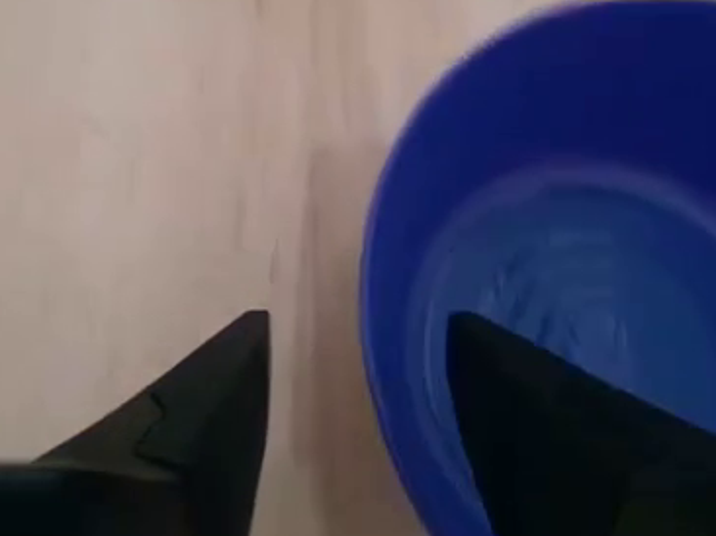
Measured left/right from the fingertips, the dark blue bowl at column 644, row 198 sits seven centimetres right.
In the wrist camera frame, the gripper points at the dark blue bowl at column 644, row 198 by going up.
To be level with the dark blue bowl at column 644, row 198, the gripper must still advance four centimetres.
